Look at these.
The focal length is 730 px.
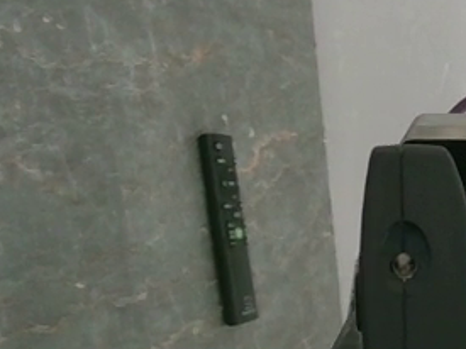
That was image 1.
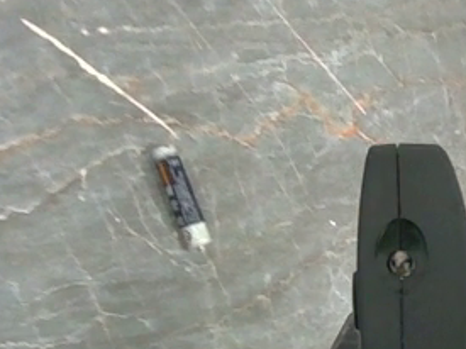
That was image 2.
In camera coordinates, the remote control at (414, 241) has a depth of 8.8 centimeters.
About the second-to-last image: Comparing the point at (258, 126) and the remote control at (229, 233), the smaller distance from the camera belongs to the remote control at (229, 233).
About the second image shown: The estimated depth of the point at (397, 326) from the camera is 8.8 centimeters.
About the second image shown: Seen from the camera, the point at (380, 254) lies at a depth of 8.9 centimeters.
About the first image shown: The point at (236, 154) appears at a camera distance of 65.2 centimeters.
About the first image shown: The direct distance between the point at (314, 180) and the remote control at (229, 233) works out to 22.7 centimeters.
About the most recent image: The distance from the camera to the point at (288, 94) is 33.9 centimeters.
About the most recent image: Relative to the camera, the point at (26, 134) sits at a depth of 30.3 centimeters.
